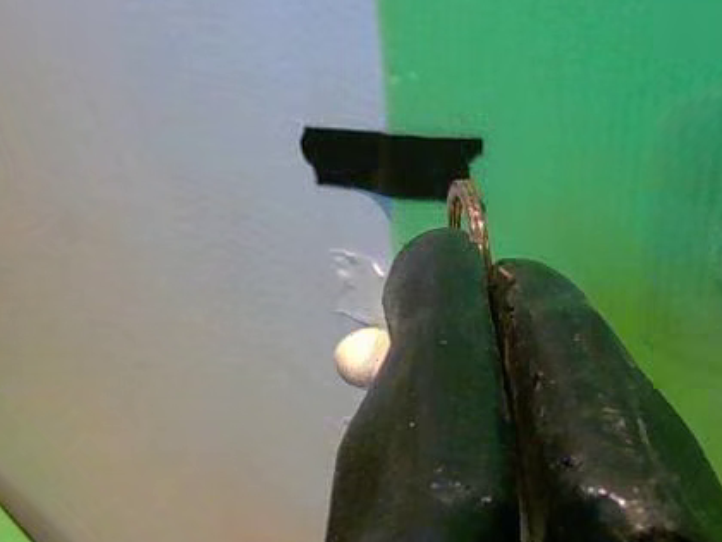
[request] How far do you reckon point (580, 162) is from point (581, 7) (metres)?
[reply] approx 0.032 metres
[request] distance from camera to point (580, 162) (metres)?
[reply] Its depth is about 0.147 metres.
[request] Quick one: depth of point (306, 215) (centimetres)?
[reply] It's about 23.1 centimetres away.
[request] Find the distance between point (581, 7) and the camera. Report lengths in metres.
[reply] About 0.134 metres.
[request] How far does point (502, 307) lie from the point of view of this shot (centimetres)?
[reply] Somewhere near 8.2 centimetres.
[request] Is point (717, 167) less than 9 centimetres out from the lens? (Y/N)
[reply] N.
